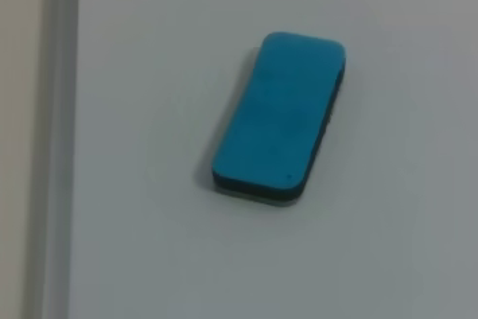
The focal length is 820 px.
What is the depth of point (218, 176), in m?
0.395
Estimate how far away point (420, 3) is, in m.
0.479
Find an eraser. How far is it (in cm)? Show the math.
Position in the image: (280, 117)
Endpoints: (237, 101), (324, 132)
Apparent size = √((324 - 237)² + (132 - 101)²) = 92 px
Physical size ≈ 4.7 cm
Depth = focal length × physical size / apparent size = 820 × 4.7 / 92 = 41.9 cm
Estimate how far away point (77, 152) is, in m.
0.442
